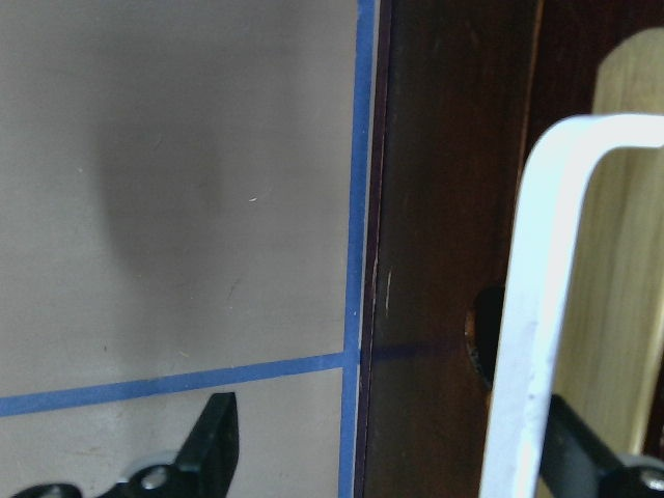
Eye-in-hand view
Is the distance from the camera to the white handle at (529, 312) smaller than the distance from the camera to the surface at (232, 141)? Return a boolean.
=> True
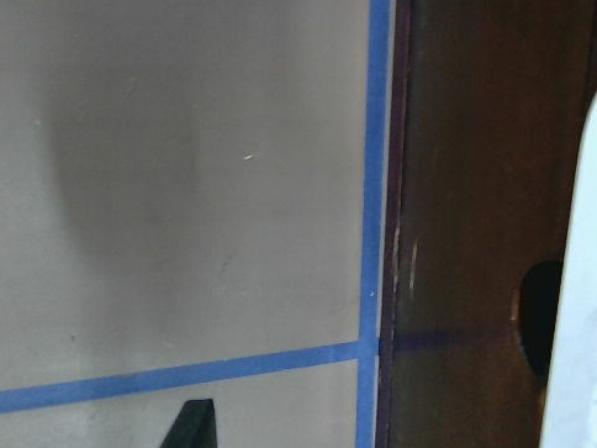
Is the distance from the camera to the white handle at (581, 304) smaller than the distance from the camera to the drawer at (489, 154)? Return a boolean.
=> True
